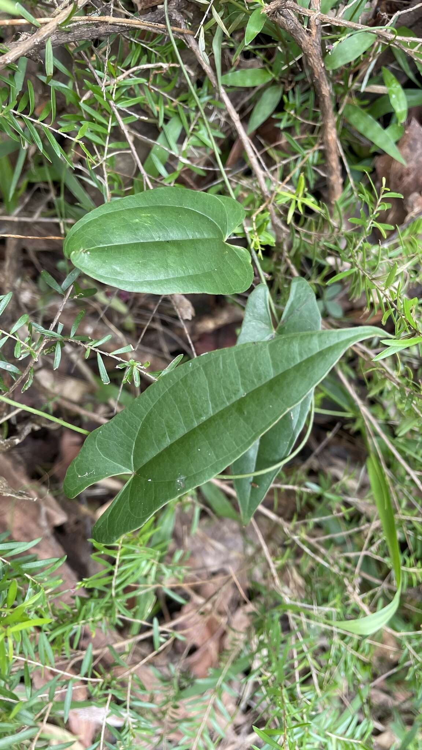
Relative to the camera, the spot at pixel (296, 148) sits at a depth of 20.8cm.
Relative to the camera, the thin twig at (123, 130) sits at a depth of 18.7cm.
Relative to the camera, the leaf midrib at (226, 408) sits at a depth of 14.6cm.
Relative to the camera, the green leaf at (201, 422) sits at a depth of 14.8cm.
Relative to the camera, the slender green stem at (279, 463) sits at a depth of 17.0cm.
